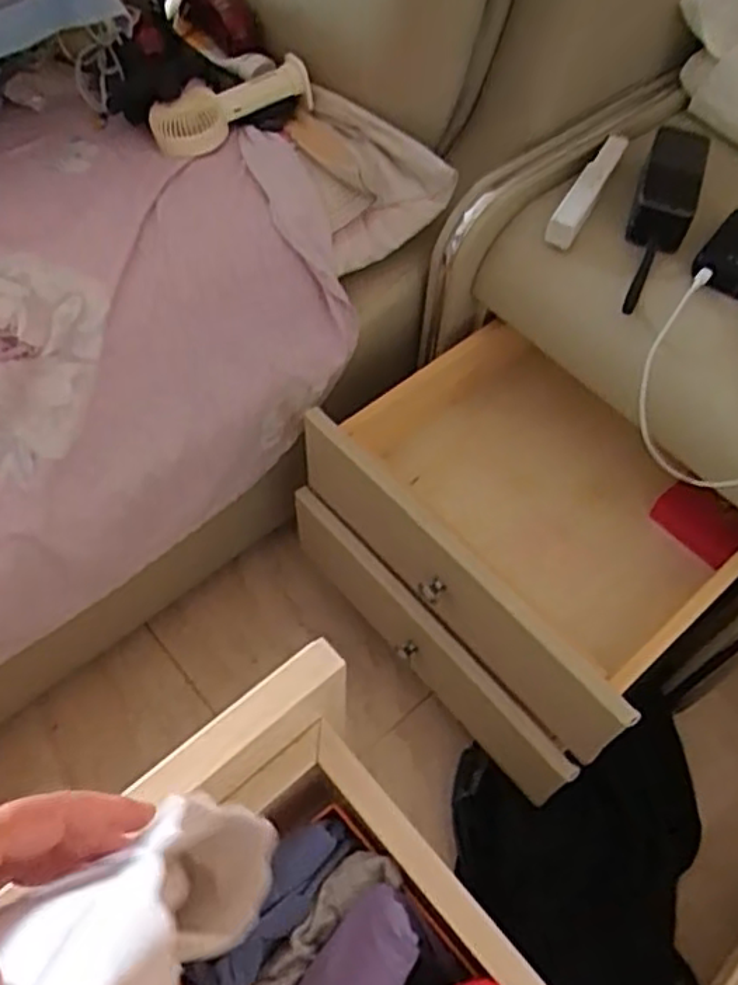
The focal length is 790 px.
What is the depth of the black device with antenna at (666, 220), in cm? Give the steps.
Edges: (684, 129), (630, 314)
Actual size ≈ 18.3 cm
Size in pixels = √((684 - 630)² + (314 - 129)²) = 193 px
Distance = focal length × actual size / size in pixels = 790 × 18.3 / 193 = 74.9 cm
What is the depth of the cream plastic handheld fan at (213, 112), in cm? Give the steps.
Edges: (153, 138), (307, 72)
Actual size ≈ 17.6 cm
Size in pixels = √((307 - 153)² + (138 - 72)²) = 168 px
Distance = focal length × actual size / size in pixels = 790 × 17.6 / 168 = 82.8 cm
